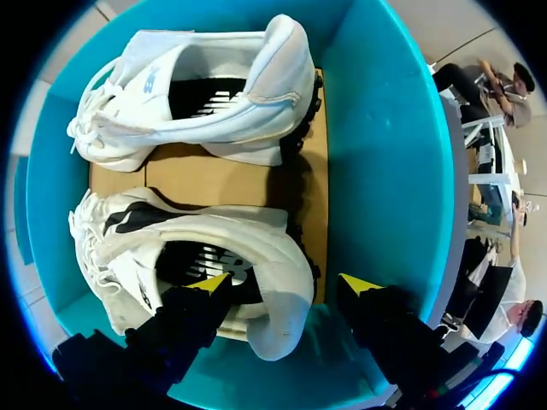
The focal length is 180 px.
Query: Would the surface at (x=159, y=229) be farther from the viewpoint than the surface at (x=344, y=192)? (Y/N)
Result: N.
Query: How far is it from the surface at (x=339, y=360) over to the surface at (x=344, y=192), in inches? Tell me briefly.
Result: Close to 5.7 inches.
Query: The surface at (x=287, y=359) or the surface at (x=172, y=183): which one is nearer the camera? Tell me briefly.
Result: It's the surface at (x=287, y=359).
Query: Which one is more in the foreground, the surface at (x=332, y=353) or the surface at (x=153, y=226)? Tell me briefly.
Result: The surface at (x=153, y=226), by the look of it.
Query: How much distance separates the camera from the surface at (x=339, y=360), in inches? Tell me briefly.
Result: Looks like 4.2 inches.
